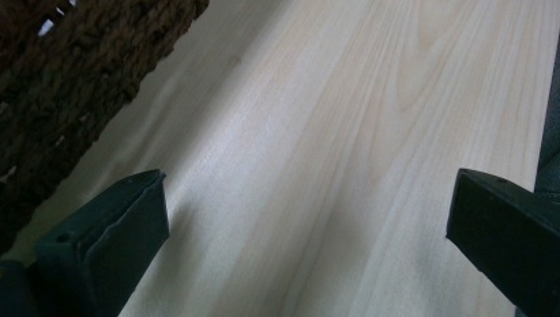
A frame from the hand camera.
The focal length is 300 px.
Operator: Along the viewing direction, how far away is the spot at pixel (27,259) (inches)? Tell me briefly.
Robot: Looks like 3.7 in.
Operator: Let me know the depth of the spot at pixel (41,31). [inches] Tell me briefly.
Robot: 3.1 in or so.
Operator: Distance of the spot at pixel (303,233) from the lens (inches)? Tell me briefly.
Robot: I'd say 4.5 in.
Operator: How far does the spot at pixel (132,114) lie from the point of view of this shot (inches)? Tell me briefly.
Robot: Approximately 4.7 in.
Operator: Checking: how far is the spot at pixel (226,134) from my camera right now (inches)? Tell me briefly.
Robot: 4.9 in or so.
